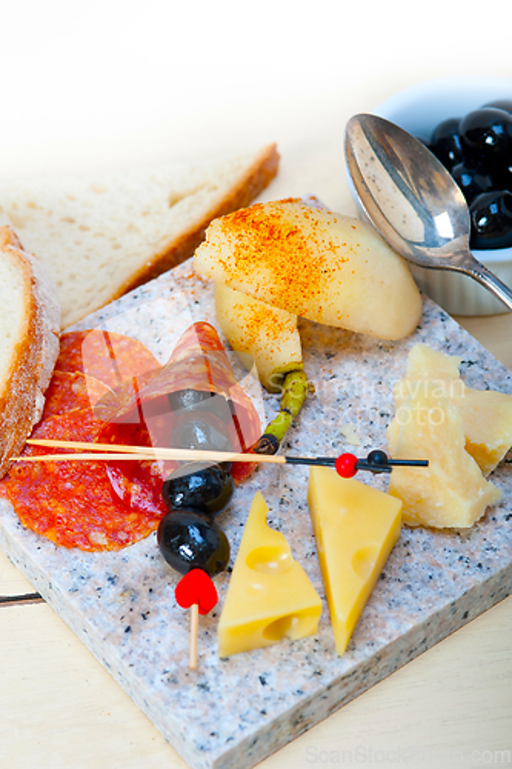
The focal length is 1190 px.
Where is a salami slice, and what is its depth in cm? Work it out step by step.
Pixel: (186, 376)
Opposite edges: (102, 399), (249, 399)
Span in pixels = 249 − 102 = 147 px
Actual span ≈ 4.7 cm
Distance = focal length × actual span ÷ span in pixels = 1190 × 4.7 ÷ 147 = 38.0 cm
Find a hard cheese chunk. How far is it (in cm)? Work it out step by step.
Pixel: (349, 543)
Opposite edges: (345, 649), (349, 479)
Span in pixels = √((349 − 345)² + (649 − 479)²) = 170 px
Actual span ≈ 5.0 cm
Distance = focal length × actual span ÷ span in pixels = 1190 × 5.0 ÷ 170 = 35.0 cm
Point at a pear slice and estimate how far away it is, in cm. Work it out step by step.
Pixel: (312, 266)
Opposite edges: (206, 231), (420, 303)
Span in pixels = √((420 − 206)² + (303 − 231)²) = 226 px
Actual span ≈ 7.6 cm
Distance = focal length × actual span ÷ span in pixels = 1190 × 7.6 ÷ 226 = 40.0 cm
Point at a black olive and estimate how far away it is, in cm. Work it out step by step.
Pixel: (192, 542)
Opposite edges: (160, 523), (226, 562)
Span in pixels = √((226 − 160)² + (562 − 523)²) = 77 px
Actual span ≈ 2.2 cm
Distance = focal length × actual span ÷ span in pixels = 1190 × 2.2 ÷ 77 = 34.0 cm
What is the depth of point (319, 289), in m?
0.395
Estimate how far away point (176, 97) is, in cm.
56.3
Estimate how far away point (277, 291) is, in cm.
39.6
